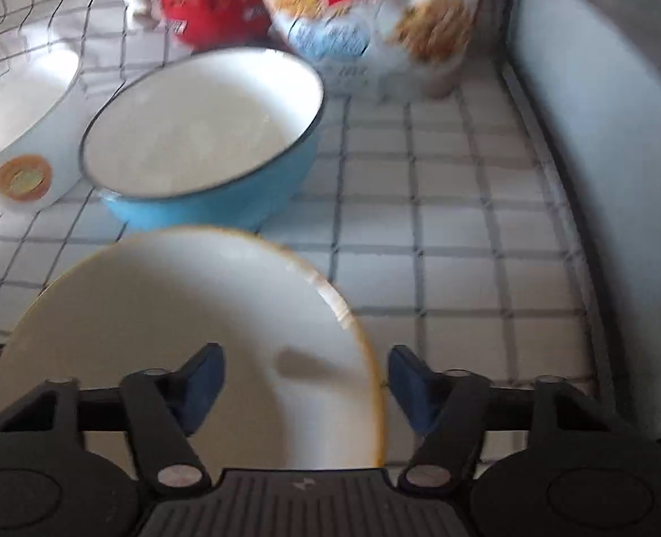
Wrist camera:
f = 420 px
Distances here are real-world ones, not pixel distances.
point (491, 221) ↔ point (537, 217) distance: 1.3 inches
lens-to-cream plate at (185, 323) distance: 6.1 inches
camera depth of point (532, 408): 2.9 inches
